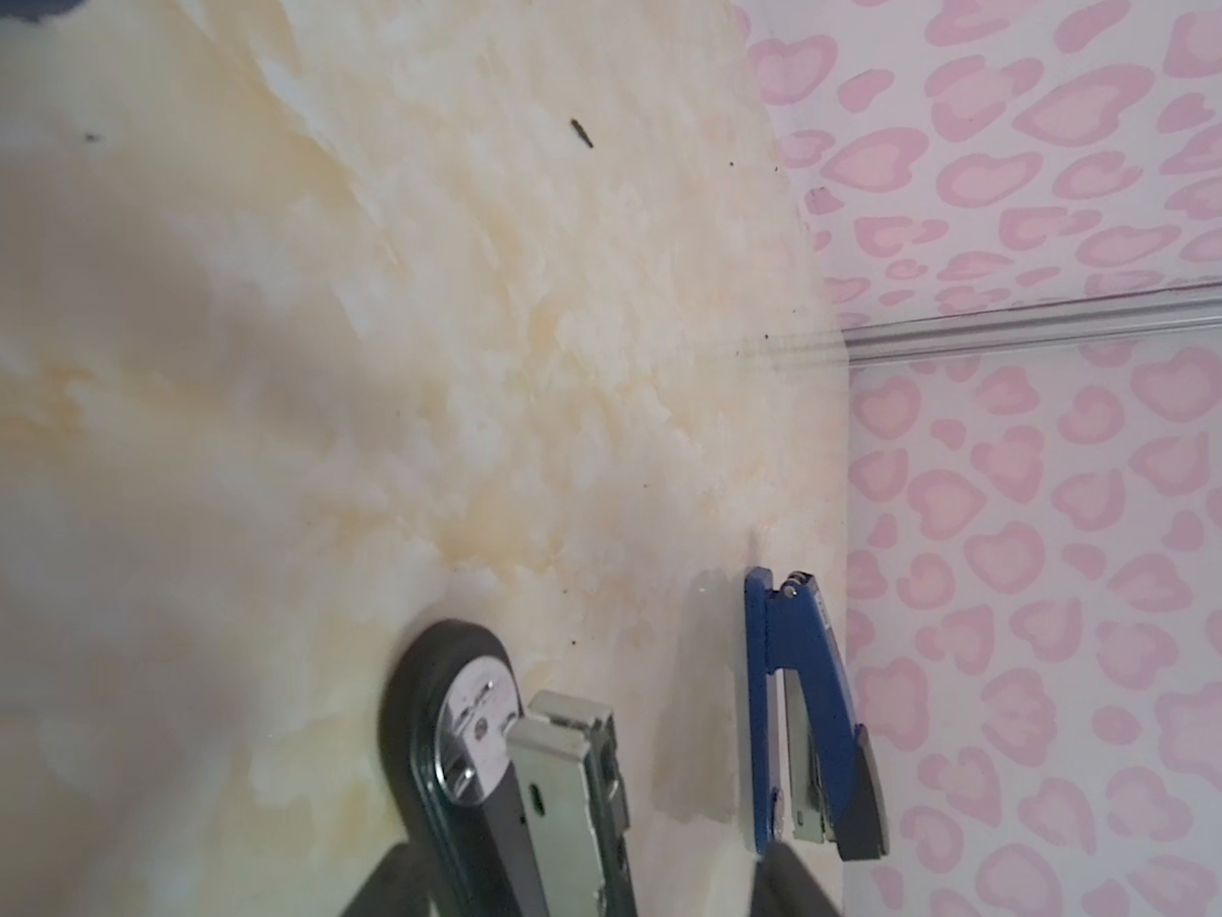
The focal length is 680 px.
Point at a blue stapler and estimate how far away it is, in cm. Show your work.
Pixel: (790, 637)
Edges: (808, 573), (821, 841)
Span in the image = √((821 - 808)² + (841 - 573)²) = 268 px
Real span ≈ 14.0 cm
Distance from the camera = focal length × real span / span in the image = 680 × 14.0 / 268 = 35.5 cm
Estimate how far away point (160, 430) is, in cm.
9.8
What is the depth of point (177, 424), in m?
0.100
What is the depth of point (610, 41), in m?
0.231
